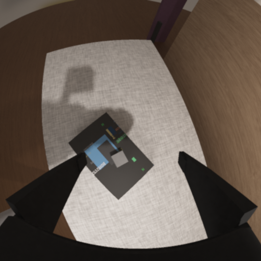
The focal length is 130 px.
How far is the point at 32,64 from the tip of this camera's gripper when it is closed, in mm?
2111

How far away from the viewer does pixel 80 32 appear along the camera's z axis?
1.589 meters

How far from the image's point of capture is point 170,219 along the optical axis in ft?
1.157

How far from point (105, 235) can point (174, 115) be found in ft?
1.637

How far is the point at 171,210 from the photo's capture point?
0.363 m

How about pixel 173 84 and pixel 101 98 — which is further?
pixel 173 84

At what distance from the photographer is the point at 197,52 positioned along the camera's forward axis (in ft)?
1.598

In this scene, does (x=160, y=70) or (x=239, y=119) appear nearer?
(x=239, y=119)

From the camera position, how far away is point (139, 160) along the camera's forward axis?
0.363 metres

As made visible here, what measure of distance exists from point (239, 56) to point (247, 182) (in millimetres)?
548

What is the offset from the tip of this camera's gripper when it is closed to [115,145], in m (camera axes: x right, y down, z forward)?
(-0.045, 0.011, 0.223)

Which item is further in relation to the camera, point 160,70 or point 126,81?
point 160,70

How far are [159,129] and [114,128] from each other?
0.530 feet

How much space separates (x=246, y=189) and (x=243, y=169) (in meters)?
0.111

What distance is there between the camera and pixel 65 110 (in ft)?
1.283

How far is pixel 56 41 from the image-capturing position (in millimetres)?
1462

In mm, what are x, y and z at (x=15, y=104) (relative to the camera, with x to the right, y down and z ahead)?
(-1471, -324, 1111)

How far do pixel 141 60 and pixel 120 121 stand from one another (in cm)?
31.0

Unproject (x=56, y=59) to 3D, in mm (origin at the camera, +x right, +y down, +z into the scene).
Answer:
(-337, -316, 438)

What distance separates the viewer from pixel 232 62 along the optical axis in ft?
1.086

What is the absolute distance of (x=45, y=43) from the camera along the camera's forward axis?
1.418 metres

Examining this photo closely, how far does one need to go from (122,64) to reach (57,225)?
1514 millimetres

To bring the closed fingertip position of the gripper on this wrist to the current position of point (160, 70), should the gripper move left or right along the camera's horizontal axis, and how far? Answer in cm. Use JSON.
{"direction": "right", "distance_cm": 13.0}

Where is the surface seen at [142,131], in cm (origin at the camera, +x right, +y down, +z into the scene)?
(4.0, 0.2, 42.0)
